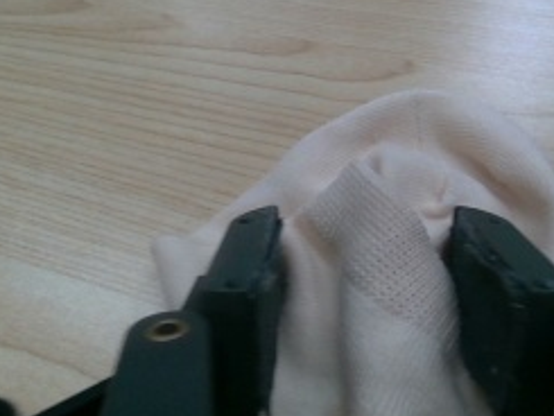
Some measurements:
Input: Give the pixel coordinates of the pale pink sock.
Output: <414, 292>
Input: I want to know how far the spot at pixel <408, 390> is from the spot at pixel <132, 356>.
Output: 43 mm.
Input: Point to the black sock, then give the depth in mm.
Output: I can't spot any black sock.
